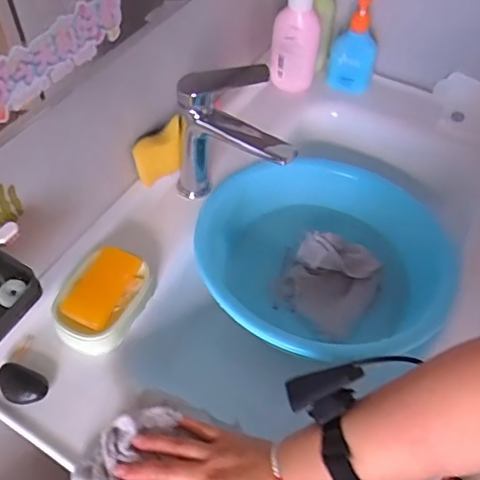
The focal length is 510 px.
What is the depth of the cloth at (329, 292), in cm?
76.8
